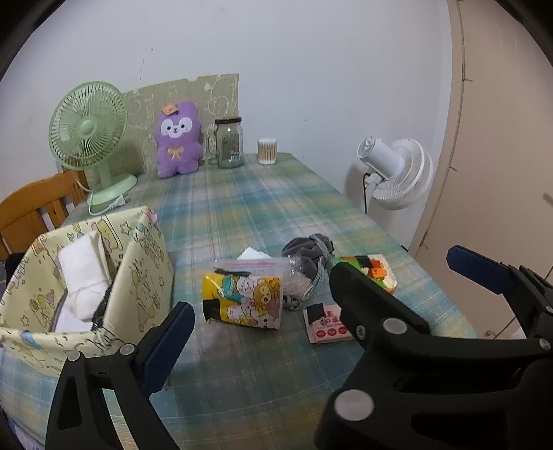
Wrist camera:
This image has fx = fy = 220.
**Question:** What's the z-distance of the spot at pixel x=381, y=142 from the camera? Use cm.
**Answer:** 62.6

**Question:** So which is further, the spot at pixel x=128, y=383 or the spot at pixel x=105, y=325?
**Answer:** spot at pixel x=105, y=325

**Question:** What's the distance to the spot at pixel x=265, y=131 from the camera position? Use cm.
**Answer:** 67.6

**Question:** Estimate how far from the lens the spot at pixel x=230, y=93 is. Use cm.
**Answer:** 57.2

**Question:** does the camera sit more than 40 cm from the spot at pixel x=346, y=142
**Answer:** yes

